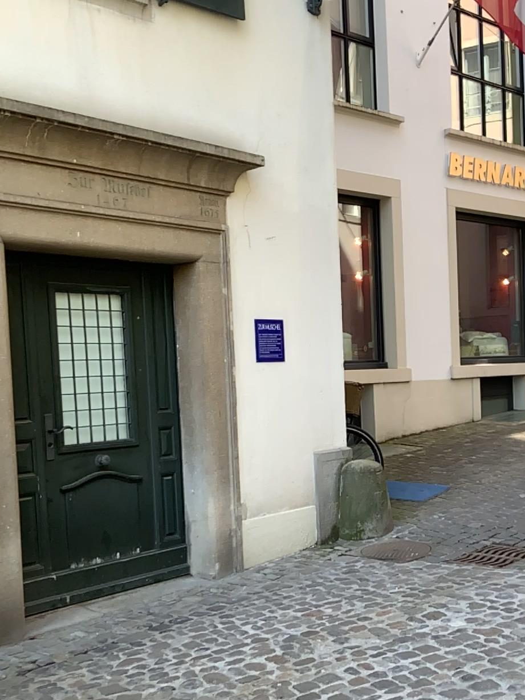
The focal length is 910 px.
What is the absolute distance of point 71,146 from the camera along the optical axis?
4.88 metres

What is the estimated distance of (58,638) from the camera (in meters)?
4.46

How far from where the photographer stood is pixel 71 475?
16.3ft

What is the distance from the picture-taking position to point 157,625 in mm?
4557

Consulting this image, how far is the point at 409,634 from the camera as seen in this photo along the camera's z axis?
13.3 ft

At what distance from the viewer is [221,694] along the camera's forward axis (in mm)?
3559

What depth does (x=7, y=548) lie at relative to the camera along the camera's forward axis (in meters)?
4.50

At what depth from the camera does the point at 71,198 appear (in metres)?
4.87
